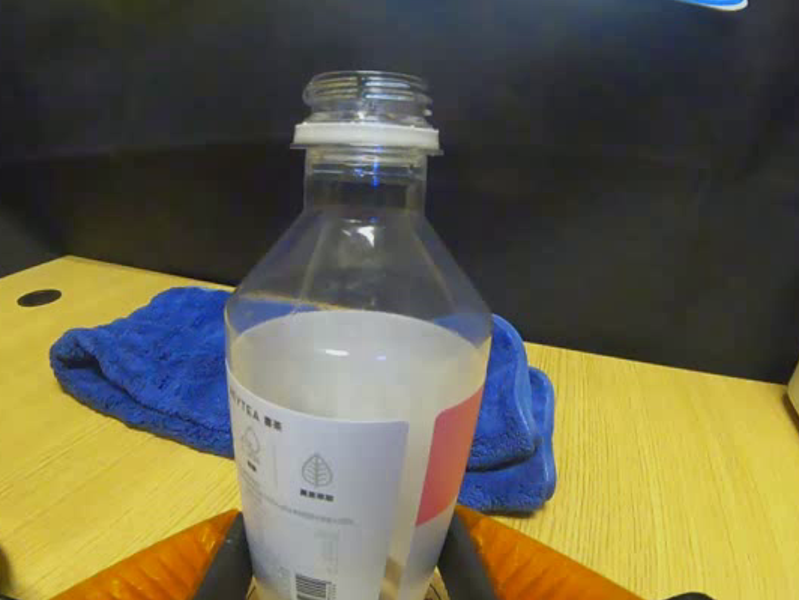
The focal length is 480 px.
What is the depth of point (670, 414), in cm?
28.9
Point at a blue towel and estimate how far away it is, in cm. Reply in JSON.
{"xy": [140, 366], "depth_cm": 31.8}
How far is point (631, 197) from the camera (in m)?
0.340
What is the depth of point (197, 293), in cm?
43.2
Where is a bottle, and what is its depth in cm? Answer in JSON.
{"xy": [355, 310], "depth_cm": 8.6}
